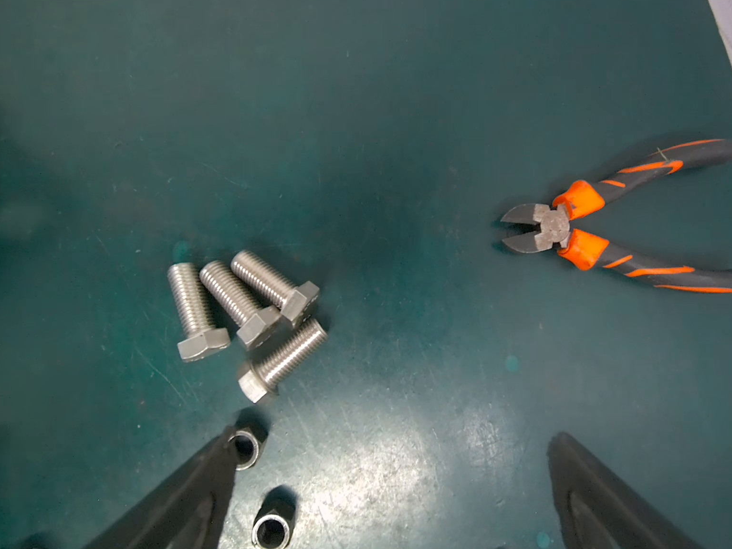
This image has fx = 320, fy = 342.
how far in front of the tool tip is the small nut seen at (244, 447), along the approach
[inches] 2.6 inches or so.
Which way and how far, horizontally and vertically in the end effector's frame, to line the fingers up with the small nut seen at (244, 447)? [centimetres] It's 8.6 centimetres left and 8.7 centimetres down in the gripper's frame.
